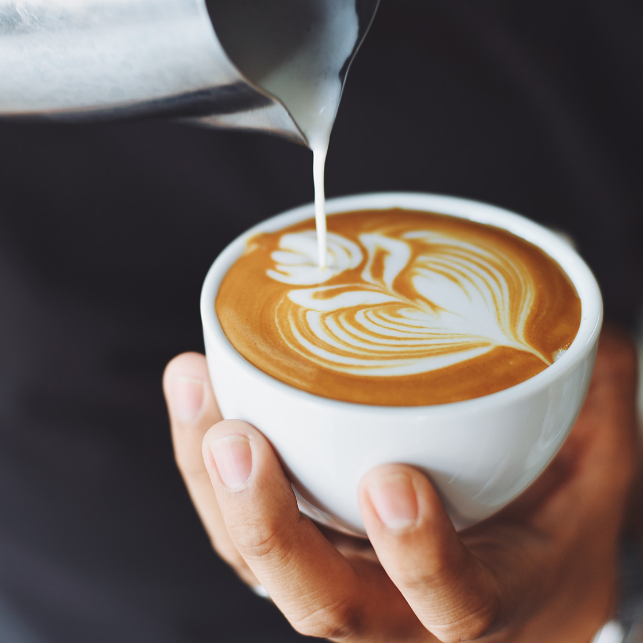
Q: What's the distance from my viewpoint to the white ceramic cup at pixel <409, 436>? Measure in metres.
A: It's about 0.222 metres away.
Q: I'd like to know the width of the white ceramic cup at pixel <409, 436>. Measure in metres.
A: Roughly 0.089 metres.
